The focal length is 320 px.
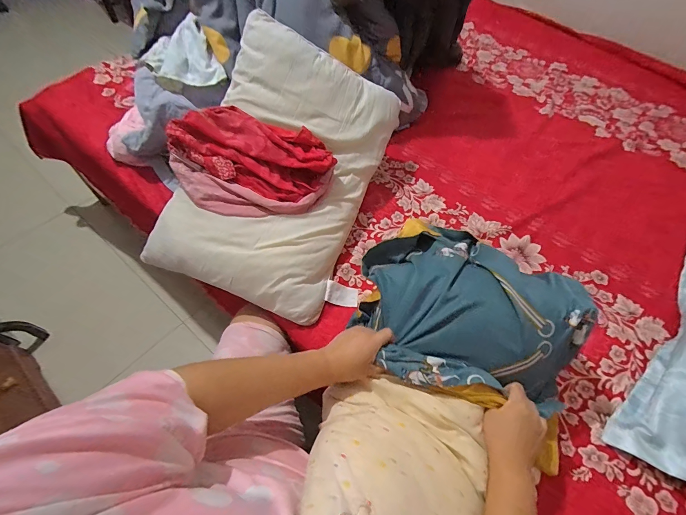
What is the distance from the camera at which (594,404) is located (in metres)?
0.64

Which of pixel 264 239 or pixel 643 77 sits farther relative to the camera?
pixel 643 77

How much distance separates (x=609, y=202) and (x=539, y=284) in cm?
59.5

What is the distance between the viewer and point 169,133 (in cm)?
66.1

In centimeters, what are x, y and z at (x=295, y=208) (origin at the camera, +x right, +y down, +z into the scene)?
(-10.6, -10.9, 71.6)

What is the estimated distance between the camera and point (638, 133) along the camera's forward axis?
1102 mm

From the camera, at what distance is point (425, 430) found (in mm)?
451

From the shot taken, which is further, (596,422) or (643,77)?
(643,77)

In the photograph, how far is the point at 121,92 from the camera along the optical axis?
0.99 metres

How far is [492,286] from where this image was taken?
1.748 feet

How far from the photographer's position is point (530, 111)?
1.11 meters

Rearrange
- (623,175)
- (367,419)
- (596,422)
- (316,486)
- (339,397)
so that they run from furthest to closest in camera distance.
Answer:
(623,175) > (596,422) > (339,397) > (367,419) > (316,486)

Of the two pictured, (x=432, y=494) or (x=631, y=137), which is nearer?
(x=432, y=494)

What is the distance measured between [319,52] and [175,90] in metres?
0.38

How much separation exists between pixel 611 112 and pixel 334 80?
108.4 cm

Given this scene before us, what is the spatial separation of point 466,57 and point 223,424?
1501mm

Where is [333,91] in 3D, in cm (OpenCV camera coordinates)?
(-2.3, -39.3, 76.6)

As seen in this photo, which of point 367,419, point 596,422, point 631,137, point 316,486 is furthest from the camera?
point 631,137

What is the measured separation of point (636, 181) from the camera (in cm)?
97.0

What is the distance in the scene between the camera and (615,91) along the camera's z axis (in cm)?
124.1

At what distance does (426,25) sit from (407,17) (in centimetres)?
6.9

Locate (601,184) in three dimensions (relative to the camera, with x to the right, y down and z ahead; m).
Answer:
(0.759, -0.213, 0.947)

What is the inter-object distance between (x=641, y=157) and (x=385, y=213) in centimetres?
87.7
